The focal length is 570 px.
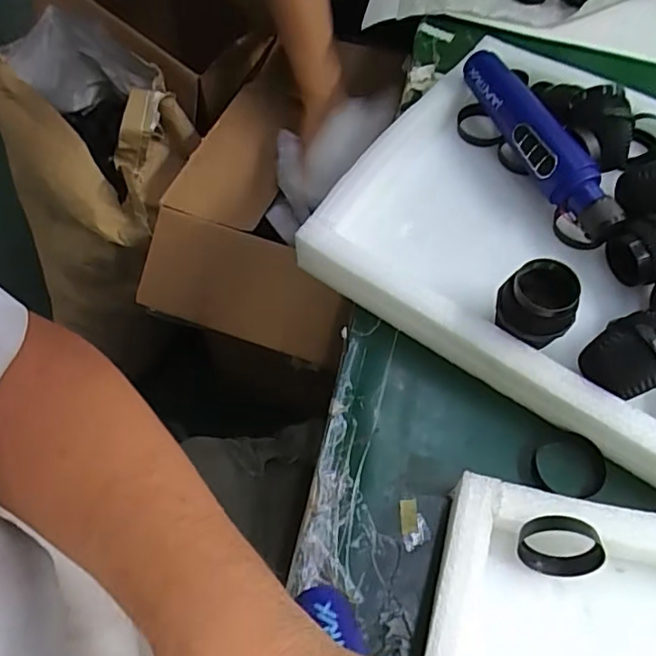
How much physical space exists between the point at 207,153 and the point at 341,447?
550 millimetres

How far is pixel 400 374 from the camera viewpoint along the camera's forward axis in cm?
41.1

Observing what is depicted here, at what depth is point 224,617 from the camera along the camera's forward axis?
0.196m

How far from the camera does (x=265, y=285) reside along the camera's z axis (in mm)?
730

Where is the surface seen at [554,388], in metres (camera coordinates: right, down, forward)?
(0.141, 0.038, 0.354)

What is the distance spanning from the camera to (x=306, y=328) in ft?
2.279

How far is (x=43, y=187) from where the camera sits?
0.863 meters

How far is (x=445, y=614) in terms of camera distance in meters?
0.294

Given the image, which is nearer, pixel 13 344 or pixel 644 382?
pixel 13 344

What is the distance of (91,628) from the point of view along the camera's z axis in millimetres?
326

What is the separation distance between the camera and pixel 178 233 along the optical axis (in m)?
0.755

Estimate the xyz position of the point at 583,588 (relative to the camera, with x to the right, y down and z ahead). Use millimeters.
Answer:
(143, 146, 319)

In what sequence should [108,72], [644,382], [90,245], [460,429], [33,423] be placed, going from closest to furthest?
[33,423]
[644,382]
[460,429]
[90,245]
[108,72]

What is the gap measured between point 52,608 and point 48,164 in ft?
2.224

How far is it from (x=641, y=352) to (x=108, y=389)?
0.309m

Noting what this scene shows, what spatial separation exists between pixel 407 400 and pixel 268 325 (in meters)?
0.353

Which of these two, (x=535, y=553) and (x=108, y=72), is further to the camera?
(x=108, y=72)

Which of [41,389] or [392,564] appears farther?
[392,564]

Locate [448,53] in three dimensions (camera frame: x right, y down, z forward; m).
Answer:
(0.130, -0.297, 0.615)

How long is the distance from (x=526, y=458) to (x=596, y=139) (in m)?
0.261

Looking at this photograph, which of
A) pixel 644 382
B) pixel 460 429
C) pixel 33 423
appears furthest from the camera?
pixel 460 429

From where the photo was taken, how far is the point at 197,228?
0.744 m

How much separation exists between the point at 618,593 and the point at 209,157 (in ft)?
2.270
